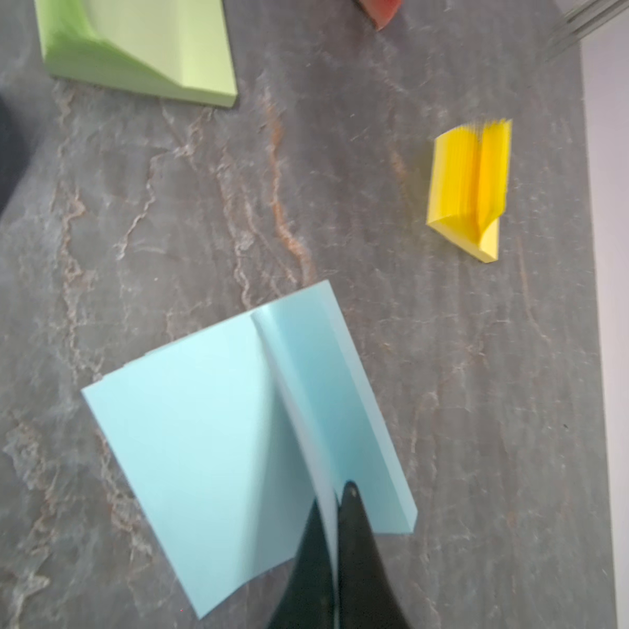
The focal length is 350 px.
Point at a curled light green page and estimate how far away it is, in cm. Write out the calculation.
Position in the image: (149, 46)
Opposite edges: (42, 53), (230, 53)
Apparent size = 230 − 42 = 188 px
Real size ≈ 8.0 cm
Depth = focal length × real size / apparent size = 350 × 8.0 / 188 = 14.9 cm
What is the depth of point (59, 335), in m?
0.134
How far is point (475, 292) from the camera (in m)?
0.297
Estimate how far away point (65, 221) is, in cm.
14.0
